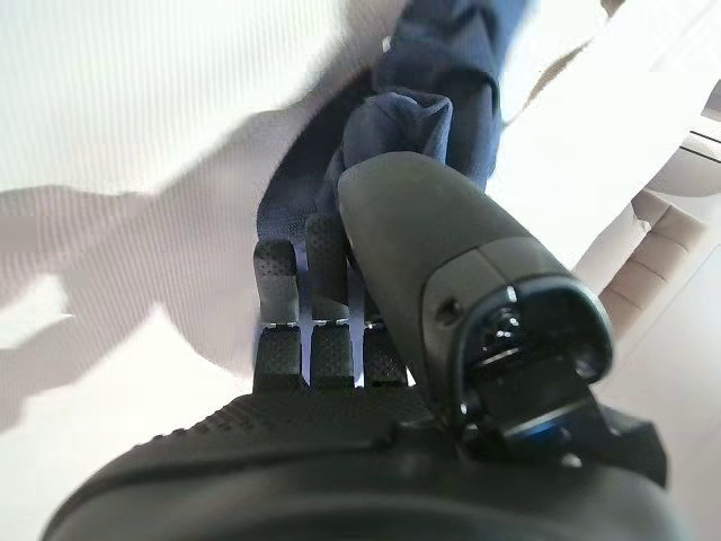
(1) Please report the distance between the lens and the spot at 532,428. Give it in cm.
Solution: 4.9 centimeters
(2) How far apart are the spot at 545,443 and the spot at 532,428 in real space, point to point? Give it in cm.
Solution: 0.3 centimeters
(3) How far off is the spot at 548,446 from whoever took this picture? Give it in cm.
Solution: 4.9 centimeters
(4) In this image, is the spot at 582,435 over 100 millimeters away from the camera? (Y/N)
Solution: N
